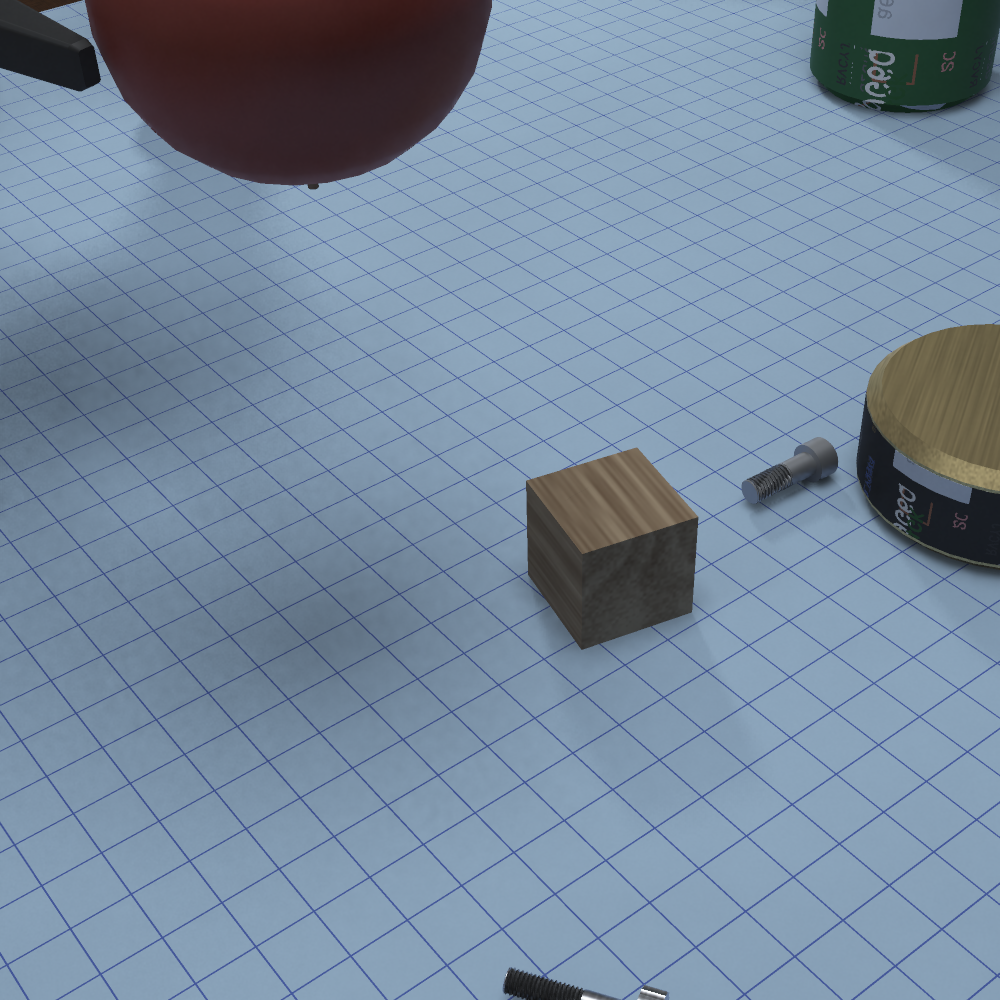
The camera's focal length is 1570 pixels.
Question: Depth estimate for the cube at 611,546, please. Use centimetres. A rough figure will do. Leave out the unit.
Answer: 41

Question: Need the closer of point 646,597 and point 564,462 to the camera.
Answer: point 646,597

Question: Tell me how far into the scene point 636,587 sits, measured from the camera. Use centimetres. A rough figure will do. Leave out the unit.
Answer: 42

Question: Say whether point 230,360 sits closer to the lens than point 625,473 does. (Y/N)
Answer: N

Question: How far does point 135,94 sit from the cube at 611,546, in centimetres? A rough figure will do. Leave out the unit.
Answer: 17

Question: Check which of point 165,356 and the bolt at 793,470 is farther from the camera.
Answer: point 165,356

